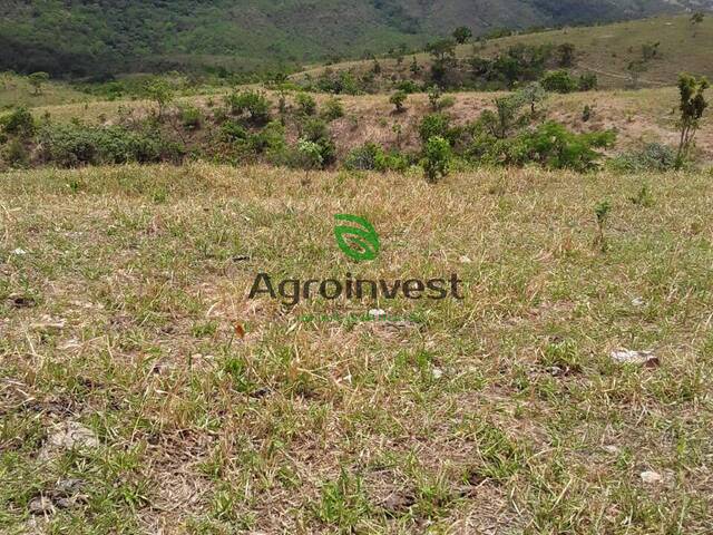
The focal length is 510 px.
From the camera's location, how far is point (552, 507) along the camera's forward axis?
219 centimetres

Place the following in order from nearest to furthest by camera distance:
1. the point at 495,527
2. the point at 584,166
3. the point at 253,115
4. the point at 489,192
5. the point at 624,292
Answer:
the point at 495,527 < the point at 624,292 < the point at 489,192 < the point at 584,166 < the point at 253,115

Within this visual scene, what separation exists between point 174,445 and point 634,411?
2.46 m

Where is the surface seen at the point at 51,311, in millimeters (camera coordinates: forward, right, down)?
(3588, -2126, 307)

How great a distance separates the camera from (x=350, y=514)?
7.06 feet

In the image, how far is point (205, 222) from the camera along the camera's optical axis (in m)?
5.72

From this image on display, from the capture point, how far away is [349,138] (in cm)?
4469

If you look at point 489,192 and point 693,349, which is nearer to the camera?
point 693,349

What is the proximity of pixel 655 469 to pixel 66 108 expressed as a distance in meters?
59.9

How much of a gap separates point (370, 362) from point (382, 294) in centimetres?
102

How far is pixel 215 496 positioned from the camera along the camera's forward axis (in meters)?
2.24

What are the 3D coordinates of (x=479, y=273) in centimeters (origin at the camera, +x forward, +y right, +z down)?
(449, 107, 5)

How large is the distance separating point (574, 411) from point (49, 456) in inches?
105

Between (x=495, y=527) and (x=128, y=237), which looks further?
(x=128, y=237)

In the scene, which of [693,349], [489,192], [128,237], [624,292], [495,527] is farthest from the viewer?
[489,192]

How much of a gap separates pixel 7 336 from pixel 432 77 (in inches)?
2982

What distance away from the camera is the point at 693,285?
4.38m

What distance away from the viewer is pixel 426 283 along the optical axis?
14.2ft

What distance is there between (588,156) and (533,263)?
54.3 feet

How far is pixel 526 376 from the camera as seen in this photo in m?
3.15

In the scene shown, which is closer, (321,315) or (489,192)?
(321,315)

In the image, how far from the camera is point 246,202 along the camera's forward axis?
6715mm

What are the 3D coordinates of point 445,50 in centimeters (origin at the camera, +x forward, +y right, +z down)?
(7638, 1315, -3218)
